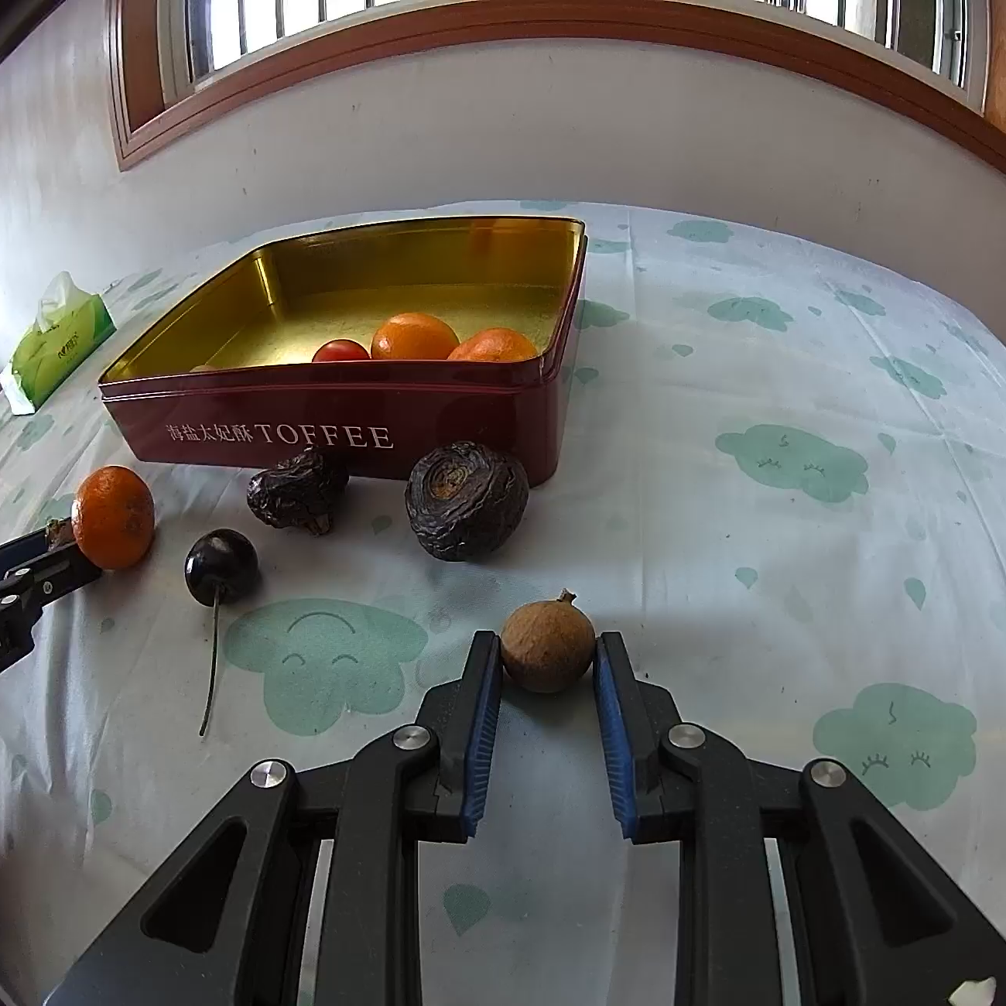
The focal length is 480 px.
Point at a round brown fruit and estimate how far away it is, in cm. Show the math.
Pixel: (547, 647)
Edges: (531, 602), (564, 689)
Apparent size = √((564 - 531)² + (689 - 602)²) = 93 px
Physical size ≈ 2.3 cm
Depth = focal length · physical size / apparent size = 480 · 2.3 / 93 = 11.9 cm
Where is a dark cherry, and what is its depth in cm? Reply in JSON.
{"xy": [222, 567], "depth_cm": 12.7}
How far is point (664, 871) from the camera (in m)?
0.09
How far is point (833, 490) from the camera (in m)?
0.17
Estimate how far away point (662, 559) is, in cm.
15.0
